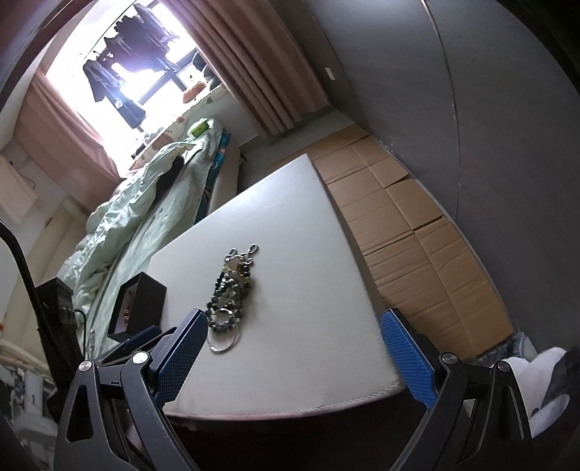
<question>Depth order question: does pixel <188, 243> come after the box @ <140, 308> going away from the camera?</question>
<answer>Yes</answer>
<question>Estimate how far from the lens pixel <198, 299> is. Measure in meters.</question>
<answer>Around 0.294 meters</answer>
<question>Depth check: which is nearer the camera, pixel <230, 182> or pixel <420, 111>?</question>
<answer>Pixel <420, 111></answer>
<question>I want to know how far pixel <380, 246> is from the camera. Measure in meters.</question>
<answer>Around 0.698 meters</answer>
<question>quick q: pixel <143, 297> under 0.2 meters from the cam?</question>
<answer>No</answer>
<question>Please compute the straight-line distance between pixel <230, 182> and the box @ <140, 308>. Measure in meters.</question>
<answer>Around 0.999 meters</answer>
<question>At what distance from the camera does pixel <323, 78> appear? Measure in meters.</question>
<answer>Around 1.187 meters</answer>
